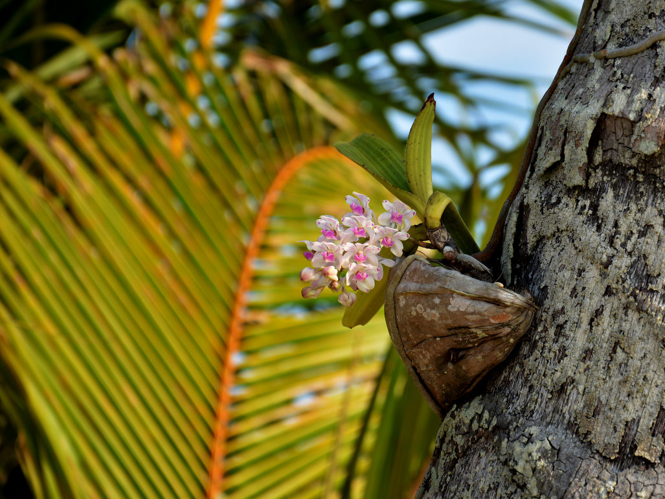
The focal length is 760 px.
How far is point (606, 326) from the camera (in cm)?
61.6
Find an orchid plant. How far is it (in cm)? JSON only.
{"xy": [370, 236], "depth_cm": 70.9}
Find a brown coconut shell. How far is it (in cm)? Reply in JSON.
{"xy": [450, 327], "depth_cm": 65.0}
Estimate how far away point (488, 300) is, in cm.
63.3
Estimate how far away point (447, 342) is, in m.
0.659
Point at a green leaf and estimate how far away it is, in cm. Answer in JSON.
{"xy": [421, 151], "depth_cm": 74.0}
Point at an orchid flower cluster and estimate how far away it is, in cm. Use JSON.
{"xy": [355, 248], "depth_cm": 70.5}
